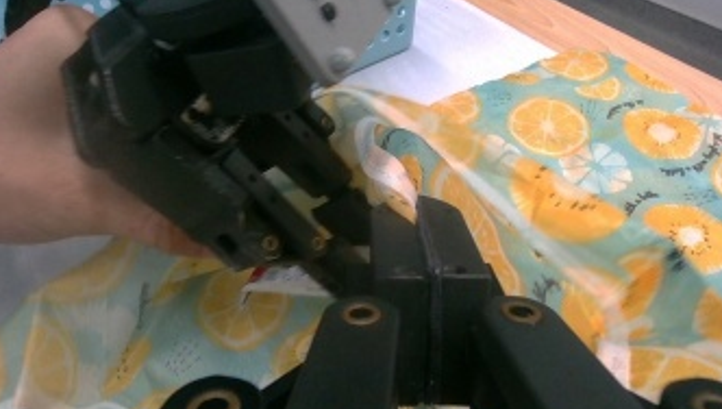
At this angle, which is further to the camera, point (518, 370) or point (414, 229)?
point (414, 229)

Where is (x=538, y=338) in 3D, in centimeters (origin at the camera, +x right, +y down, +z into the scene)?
(2.5, 1.9, 6.6)

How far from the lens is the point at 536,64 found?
1.160 feet

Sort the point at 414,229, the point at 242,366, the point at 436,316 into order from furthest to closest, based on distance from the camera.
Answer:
the point at 242,366 > the point at 414,229 > the point at 436,316

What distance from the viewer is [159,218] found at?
0.553ft

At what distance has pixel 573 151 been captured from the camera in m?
0.30

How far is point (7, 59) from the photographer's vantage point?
0.473 ft

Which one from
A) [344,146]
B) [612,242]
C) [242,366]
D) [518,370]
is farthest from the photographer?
[612,242]

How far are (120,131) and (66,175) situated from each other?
0.04 metres

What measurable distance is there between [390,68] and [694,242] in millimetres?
234

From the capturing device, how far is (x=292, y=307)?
0.24 metres

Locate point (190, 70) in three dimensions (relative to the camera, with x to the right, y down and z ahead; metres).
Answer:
(-0.048, -0.038, 0.135)

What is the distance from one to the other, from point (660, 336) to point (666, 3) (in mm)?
1624

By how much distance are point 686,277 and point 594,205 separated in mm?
56

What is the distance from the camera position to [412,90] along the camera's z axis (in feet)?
1.15

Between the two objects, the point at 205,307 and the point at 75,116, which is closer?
the point at 75,116

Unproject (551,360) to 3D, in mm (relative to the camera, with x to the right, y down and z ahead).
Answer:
(25, 21, 61)

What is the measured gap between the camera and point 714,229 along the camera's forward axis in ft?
0.83

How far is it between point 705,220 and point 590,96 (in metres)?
0.11

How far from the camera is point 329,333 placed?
0.07 m

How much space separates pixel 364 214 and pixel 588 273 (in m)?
0.13

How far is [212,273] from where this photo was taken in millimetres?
253

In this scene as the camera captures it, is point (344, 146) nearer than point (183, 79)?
No
